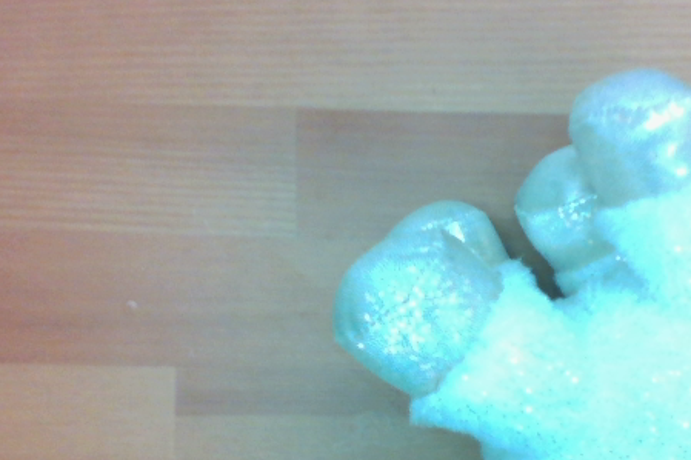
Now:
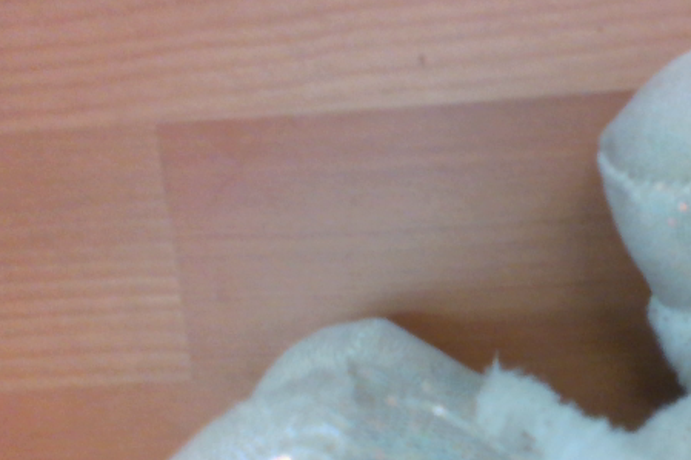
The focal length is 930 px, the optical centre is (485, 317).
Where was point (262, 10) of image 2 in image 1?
[364, 60]
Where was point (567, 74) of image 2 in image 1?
[501, 103]
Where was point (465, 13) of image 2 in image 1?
[457, 71]
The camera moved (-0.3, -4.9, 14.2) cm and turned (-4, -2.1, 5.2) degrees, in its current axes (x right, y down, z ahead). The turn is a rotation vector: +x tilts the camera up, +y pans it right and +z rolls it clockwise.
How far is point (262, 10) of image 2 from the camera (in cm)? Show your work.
In image 1: (364, 60)
Lens distortion: small
Corrected for the turn = (364, 60) rotated by (4, 2.1, -5.2) degrees = (370, 1)
Parallax in x = 370 - 262 = 108 px
Pixels from centre = 370 - 485 = -115 px
Depth = (focal length × move right - pixels from centre × move ahead) / parallax = (930 × (-0.3) - (-115) × 14.2) / 108 = (-279 - (-1633)) / 108 = 1354 / 108 = 12.5 cm
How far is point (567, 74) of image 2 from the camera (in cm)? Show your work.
In image 1: (501, 103)
Lens distortion: small
Corrected for the turn = (501, 103) rotated by (4, 2.1, -5.2) degrees = (513, 31)
Parallax in x = 513 - 567 = -54 px
Pixels from centre = 513 - 485 = 28 px
Depth = (focal length × move right - pixels from centre × move ahead) / parallax = (930 × (-0.3) - 28 × 14.2) / (-54) = (-279 - 397.6) / (-54) = -676.6 / (-54) = 12.5 cm
